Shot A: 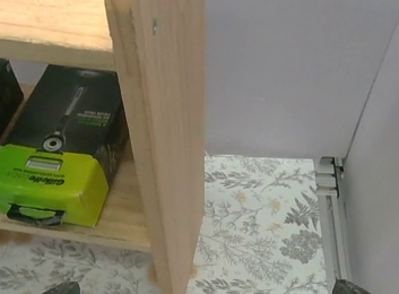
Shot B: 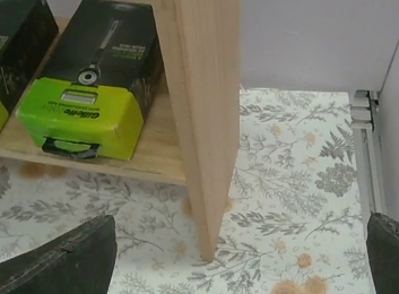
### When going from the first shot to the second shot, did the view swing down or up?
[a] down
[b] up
a

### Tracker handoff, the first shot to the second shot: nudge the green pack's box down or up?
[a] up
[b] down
a

